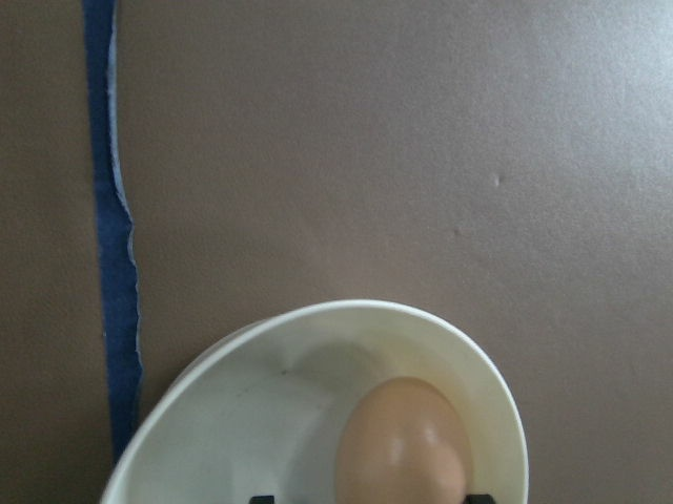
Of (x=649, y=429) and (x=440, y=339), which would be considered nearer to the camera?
(x=440, y=339)

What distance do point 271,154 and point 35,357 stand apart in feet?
0.296

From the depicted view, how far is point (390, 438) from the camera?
14.6 cm

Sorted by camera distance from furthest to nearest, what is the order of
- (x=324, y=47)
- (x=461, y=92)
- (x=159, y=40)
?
(x=461, y=92), (x=324, y=47), (x=159, y=40)

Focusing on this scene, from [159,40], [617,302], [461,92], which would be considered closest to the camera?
[159,40]

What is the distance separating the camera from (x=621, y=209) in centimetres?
22.5

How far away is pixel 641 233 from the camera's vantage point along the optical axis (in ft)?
0.758

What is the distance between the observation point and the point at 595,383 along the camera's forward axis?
8.81 inches

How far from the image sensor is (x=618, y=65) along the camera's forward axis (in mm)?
219

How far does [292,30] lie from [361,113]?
3.5 cm

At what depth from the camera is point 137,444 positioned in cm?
13.6

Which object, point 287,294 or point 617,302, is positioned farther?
point 617,302

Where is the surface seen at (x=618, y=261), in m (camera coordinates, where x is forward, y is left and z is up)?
(0.226, -0.130, -0.003)

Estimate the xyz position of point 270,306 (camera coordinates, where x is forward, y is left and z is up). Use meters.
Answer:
(0.161, 0.022, -0.017)

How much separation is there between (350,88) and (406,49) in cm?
2.7

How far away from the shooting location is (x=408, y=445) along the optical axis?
14.4 centimetres

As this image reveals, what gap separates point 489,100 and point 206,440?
6.30 inches

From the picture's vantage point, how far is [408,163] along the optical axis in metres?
0.179

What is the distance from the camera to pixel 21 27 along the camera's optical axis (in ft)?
0.424

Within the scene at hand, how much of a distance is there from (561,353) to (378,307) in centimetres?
10.8

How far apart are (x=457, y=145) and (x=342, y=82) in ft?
0.169

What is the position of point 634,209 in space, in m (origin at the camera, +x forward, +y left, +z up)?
(0.228, -0.139, 0.021)

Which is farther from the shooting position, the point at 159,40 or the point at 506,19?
the point at 506,19
